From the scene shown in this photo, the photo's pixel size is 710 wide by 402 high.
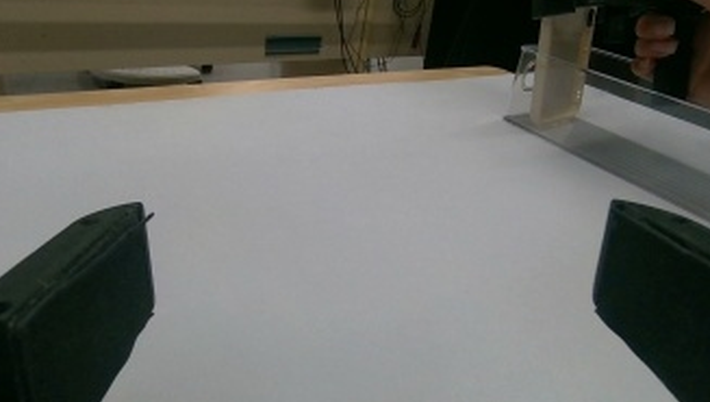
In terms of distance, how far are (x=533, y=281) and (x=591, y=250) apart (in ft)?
0.200

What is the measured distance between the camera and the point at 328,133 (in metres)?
0.398

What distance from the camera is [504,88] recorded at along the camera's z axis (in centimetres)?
59.6

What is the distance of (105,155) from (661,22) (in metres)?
0.436

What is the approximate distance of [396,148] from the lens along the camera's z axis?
1.282 ft

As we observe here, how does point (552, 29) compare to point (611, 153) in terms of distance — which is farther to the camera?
point (552, 29)

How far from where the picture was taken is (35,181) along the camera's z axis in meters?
0.273

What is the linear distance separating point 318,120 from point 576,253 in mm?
232

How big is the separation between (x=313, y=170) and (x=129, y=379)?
0.196 metres

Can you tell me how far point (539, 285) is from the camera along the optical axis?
10.31 inches

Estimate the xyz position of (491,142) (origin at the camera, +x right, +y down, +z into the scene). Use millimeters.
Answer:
(122, -53, 433)

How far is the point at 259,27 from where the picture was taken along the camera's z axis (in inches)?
58.77

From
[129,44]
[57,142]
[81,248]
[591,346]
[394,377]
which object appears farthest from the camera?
[129,44]

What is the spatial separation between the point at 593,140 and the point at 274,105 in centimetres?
28.6

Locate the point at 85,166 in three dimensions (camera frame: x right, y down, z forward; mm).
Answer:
(-177, -23, 297)

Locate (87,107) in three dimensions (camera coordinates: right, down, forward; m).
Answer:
(-0.222, -0.078, 0.374)

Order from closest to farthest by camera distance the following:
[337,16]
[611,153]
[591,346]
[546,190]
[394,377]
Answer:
[394,377]
[591,346]
[546,190]
[611,153]
[337,16]

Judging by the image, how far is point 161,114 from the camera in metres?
0.383

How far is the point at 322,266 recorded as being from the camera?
0.248 metres

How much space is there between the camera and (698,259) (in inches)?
2.88

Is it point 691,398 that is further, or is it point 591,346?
point 591,346

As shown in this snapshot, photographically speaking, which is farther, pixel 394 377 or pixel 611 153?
pixel 611 153

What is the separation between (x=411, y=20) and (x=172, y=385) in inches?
70.37
